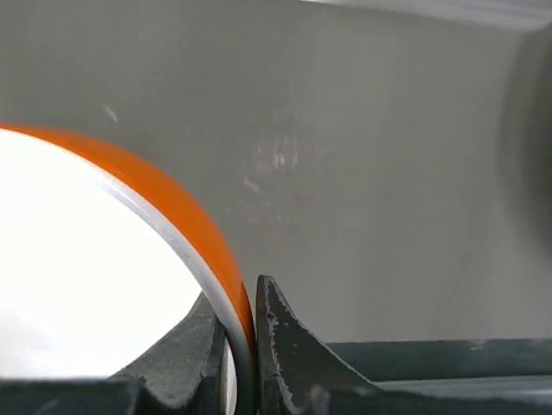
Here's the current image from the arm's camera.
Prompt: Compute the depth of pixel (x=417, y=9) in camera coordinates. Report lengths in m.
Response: 0.262 metres

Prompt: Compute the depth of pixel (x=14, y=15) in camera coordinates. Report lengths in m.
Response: 0.216 metres

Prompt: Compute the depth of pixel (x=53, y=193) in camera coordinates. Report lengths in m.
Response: 0.132 metres

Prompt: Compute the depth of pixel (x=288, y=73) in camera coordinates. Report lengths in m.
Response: 0.252 metres

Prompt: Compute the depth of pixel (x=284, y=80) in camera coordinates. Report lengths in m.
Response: 0.252 metres

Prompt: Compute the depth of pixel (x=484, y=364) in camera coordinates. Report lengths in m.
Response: 0.331 metres

